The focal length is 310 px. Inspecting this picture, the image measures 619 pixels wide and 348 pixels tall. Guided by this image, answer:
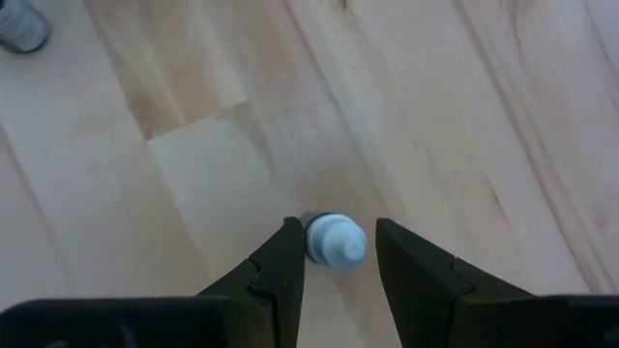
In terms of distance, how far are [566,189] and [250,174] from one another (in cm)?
15.5

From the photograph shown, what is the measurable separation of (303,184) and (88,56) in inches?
3.94

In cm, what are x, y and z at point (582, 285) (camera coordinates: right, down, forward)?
(13.3, 5.4, 15.1)

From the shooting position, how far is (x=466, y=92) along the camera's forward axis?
0.150 metres

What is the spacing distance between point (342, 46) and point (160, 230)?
111mm

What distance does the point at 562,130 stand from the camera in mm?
158

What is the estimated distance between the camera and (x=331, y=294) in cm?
13.1

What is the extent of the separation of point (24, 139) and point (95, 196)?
33 millimetres

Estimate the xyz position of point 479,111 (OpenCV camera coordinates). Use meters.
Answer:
(0.082, -0.031, 0.151)

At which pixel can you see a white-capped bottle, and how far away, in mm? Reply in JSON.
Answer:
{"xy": [335, 241], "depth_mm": 107}

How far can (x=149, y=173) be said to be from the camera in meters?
0.124

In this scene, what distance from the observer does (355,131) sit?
0.139 metres

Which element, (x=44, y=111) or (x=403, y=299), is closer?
(x=403, y=299)

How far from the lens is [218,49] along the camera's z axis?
5.21 inches

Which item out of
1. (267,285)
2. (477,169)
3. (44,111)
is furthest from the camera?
(477,169)

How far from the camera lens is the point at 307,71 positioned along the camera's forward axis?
13.8 cm

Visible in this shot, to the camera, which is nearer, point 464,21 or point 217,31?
point 217,31

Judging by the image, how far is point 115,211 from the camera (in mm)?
120
